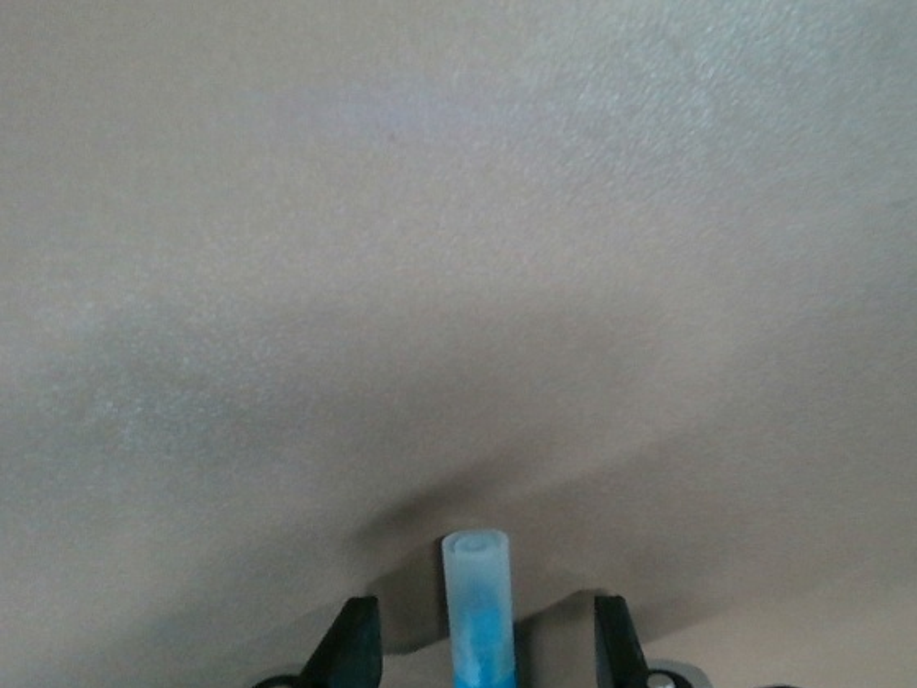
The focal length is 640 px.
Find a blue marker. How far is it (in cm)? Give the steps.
Pixel: (475, 552)
Edges: (452, 660), (513, 656)
Size in the image = √((513 − 452)² + (660 − 656)²) = 61 px
Physical size ≈ 1.5 cm
Distance from the camera = focal length × physical size / size in the image = 640 × 1.5 / 61 = 15.7 cm
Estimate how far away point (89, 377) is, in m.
0.143
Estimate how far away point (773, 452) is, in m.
0.152
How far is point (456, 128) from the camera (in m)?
0.133
